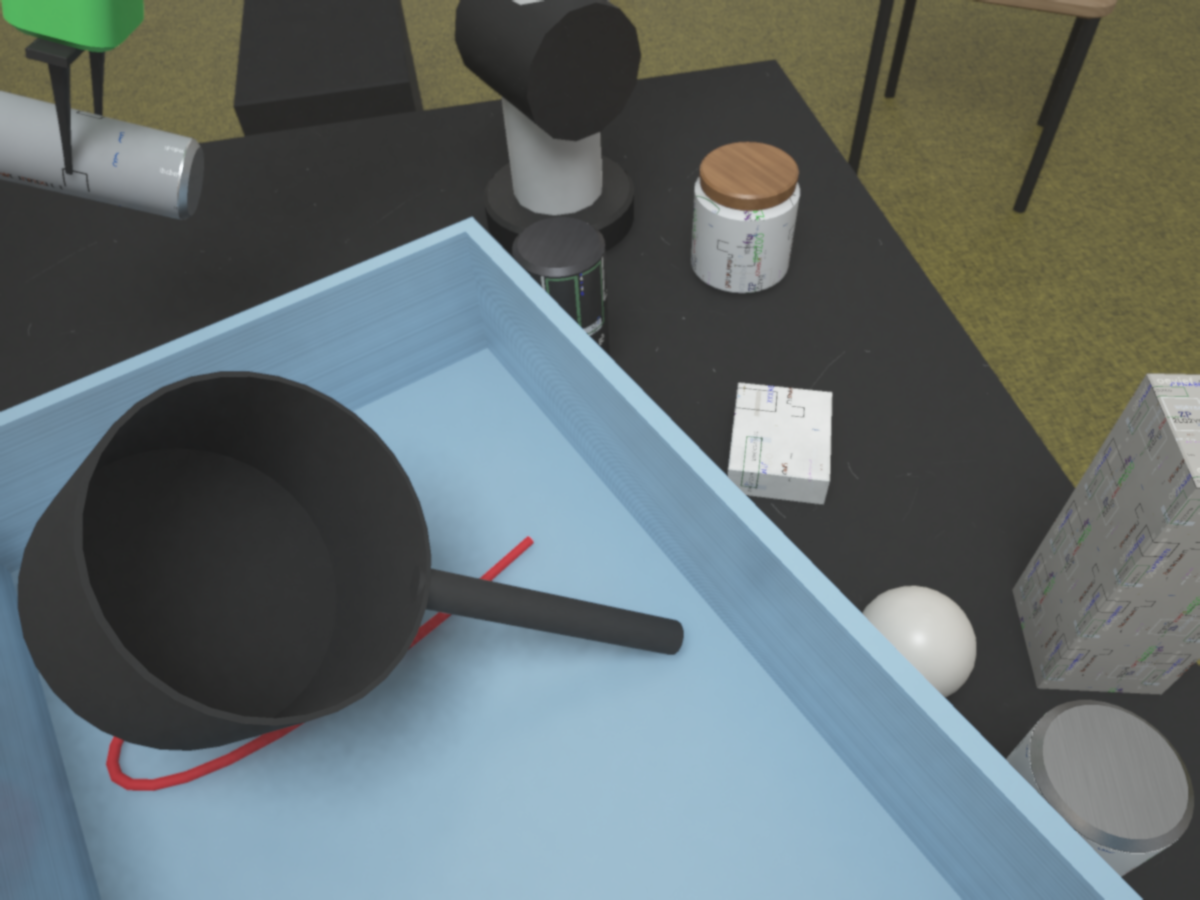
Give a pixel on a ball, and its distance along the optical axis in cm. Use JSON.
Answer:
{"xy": [927, 634], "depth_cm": 48.9}

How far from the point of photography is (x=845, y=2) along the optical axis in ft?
8.759

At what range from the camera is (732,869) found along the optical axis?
1.557 ft

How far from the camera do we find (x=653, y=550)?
0.604 metres

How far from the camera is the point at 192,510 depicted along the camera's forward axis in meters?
0.486

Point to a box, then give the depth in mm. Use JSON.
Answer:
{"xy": [1124, 556], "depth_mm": 438}

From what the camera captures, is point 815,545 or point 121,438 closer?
point 121,438

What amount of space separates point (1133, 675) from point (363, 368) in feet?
1.796

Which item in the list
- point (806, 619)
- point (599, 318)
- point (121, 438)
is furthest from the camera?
point (599, 318)

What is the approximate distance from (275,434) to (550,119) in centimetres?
35.2

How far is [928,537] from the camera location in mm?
606

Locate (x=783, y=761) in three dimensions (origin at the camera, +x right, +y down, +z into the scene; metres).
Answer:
(0.105, 0.178, 0.510)

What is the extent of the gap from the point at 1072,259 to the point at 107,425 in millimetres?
1896

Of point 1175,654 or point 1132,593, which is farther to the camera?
point 1175,654

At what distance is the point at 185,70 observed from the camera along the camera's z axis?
2.558 m

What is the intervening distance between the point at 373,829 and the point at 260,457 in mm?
218

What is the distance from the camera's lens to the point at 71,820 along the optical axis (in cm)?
49.3

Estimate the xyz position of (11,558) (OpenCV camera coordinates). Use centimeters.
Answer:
(-40.0, 7.4, 60.5)

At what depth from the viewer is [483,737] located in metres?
0.526
